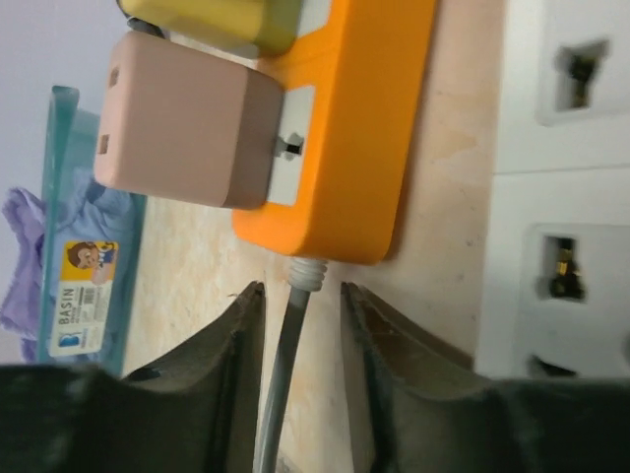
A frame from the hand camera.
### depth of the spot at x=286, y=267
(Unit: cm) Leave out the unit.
19.2

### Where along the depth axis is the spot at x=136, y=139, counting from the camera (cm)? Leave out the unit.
10.5

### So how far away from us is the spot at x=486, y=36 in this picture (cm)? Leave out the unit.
11.5

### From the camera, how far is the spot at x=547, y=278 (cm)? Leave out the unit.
9.9

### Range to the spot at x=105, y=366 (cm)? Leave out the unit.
45.5

